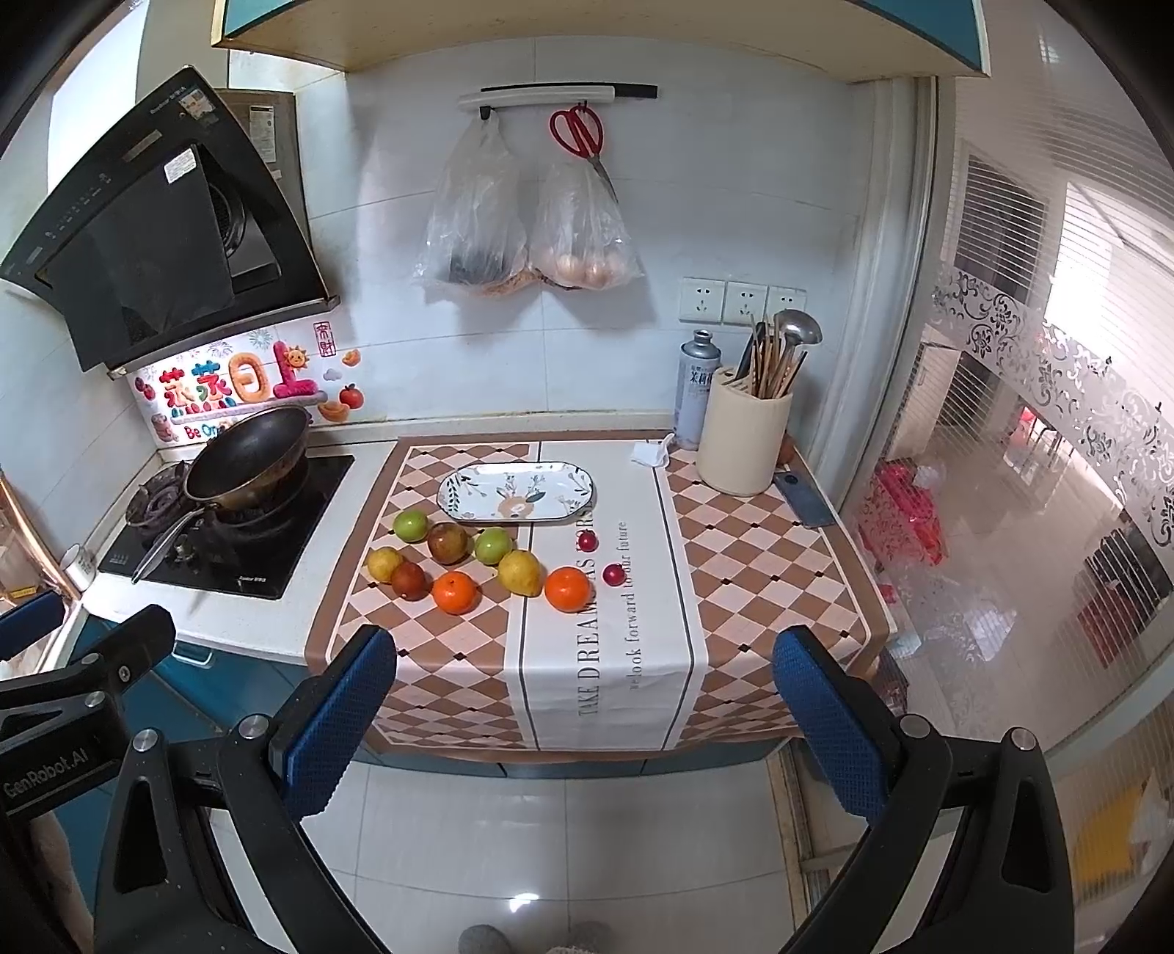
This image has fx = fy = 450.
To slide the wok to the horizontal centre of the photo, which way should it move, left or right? right
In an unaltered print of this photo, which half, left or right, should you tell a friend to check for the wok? left
